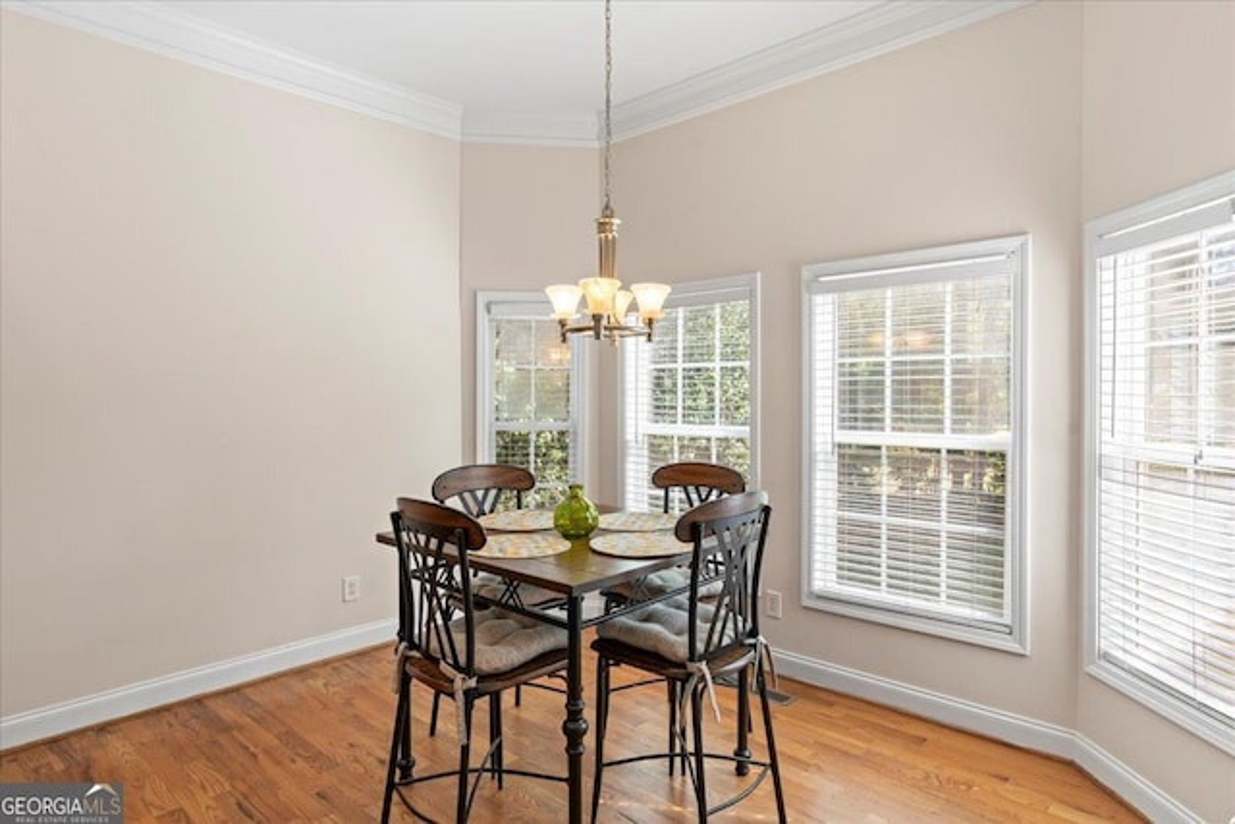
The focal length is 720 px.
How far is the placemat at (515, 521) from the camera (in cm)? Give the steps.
Endpoints: (479, 522), (553, 517)
Real size ~ 30.9 cm
Size in pixels = sqrt((553 - 479)**2 + (522 - 517)**2) = 74 px
Depth = focal length * real size / size in pixels = 720 * 30.9 / 74 = 300.6 cm
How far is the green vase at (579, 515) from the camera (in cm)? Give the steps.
Endpoints: (576, 483), (576, 540)
Real size ~ 21.8 cm
Size in pixels = 540 - 483 = 57 px
Depth = focal length * real size / size in pixels = 720 * 21.8 / 57 = 275.4 cm
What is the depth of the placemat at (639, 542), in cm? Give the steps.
Endpoints: (590, 549), (689, 544)
Real size ~ 35.6 cm
Size in pixels = sqrt((689 - 590)**2 + (549 - 544)**2) = 99 px
Depth = focal length * real size / size in pixels = 720 * 35.6 / 99 = 258.9 cm
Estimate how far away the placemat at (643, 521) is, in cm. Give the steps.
Endpoints: (598, 520), (677, 520)
Real size ~ 32.8 cm
Size in pixels = 677 - 598 = 79 px
Depth = focal length * real size / size in pixels = 720 * 32.8 / 79 = 298.9 cm
